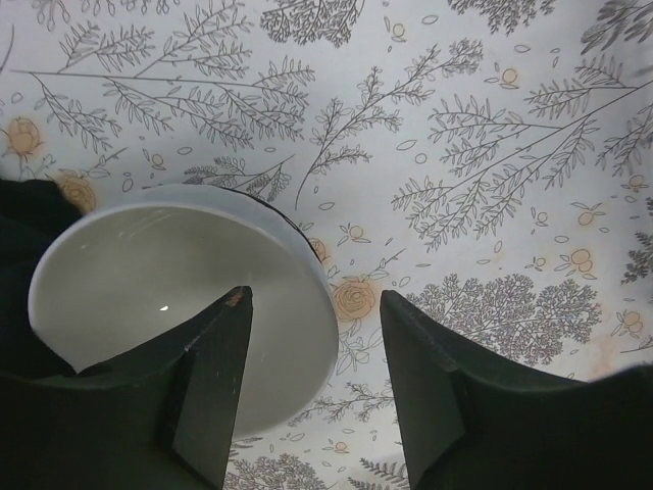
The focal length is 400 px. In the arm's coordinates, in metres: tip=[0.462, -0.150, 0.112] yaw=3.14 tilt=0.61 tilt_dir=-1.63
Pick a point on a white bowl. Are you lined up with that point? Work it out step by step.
White bowl: pixel (144, 262)
Where the gripper would land if lowered vertically: (314, 297)
Error right in the picture: about -0.066 m
Error up in the picture: about 0.010 m
Picture right, in the arm's axes = (cos(yaw), sin(yaw)) = (cos(3.14), sin(3.14)) = (-1.000, 0.002)
Picture up, in the arm's axes = (-sin(yaw), cos(yaw)) = (-0.002, -1.000)
Move = error right * picture right + error up * picture up = -0.066 * (-1.000, 0.002) + 0.010 * (-0.002, -1.000) = (0.066, -0.010) m
New position = tip + move = (0.462, -0.150) + (0.066, -0.010) = (0.528, -0.160) m
Length of the move = sqrt(0.066^2 + (-0.010)^2) = 0.067 m
Lined up (within 0.02 m)? 0.067 >= 0.02, so no
